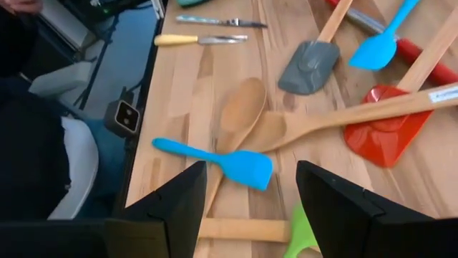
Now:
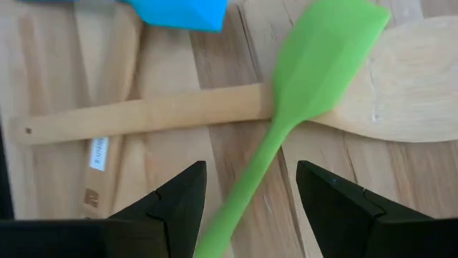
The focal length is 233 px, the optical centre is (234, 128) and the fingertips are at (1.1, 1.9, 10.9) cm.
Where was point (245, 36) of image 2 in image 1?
[278, 191]
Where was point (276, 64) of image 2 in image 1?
[294, 212]
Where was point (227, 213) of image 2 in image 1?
out of view
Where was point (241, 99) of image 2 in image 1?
[272, 228]
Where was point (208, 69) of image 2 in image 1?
[255, 207]
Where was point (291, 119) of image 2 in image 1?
[300, 246]
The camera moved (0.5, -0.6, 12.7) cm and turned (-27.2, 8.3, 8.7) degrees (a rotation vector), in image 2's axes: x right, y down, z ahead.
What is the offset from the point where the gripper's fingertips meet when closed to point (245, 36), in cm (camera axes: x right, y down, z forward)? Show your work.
Same point in image 1: (278, 191)
Lens distortion: small
Without the rotation = (278, 191) rotated by (27.2, -8.3, -8.7) degrees = (243, 74)
Parallax in y = 74 − 36 = 38 px
Pixels from centre = 74 − 128 = -54 px
Depth = (focal length × move down − pixels from centre × move ahead) / parallax = (233 × (-0.6) − (-54) × 12.7) / 38 = (-139.8 − (-685.8)) / 38 = 546 / 38 = 14.4 cm
Right of the camera = (x − centre x) × depth / focal length = (245 − 234) × 14.4 / 233 = 0.7 cm
Down from the camera = (y − centre y) × depth / focal length = (36 − 128) × 14.4 / 233 = -5.7 cm
From the fingertips = (right, down, depth) − fingertips = (0.7, -5.7, 14.4) − (1.1, 1.9, 10.9) = (-0.4, -7.6, 3.5) cm
Would closing now pinch that exact spot? no
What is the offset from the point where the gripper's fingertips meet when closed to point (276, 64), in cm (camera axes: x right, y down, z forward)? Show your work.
Same point in image 1: (294, 212)
Lens distortion: small
Without the rotation = (294, 212) rotated by (27.2, -8.3, -8.7) degrees = (260, 91)
Parallax in y = 91 − 64 = 27 px
Pixels from centre = 91 − 128 = -37 px
Depth = (focal length × move down − pixels from centre × move ahead) / parallax = (233 × (-0.6) − (-37) × 12.7) / 27 = (-139.8 − (-469.9)) / 27 = 330.1 / 27 = 12.2 cm
Right of the camera = (x − centre x) × depth / focal length = (276 − 234) × 12.2 / 233 = 2.2 cm
Down from the camera = (y − centre y) × depth / focal length = (64 − 128) × 12.2 / 233 = -3.4 cm
From the fingertips = (right, down, depth) − fingertips = (2.2, -3.4, 12.2) − (1.1, 1.9, 10.9) = (1.1, -5.3, 1.3) cm
Would closing now pinch that exact spot? no
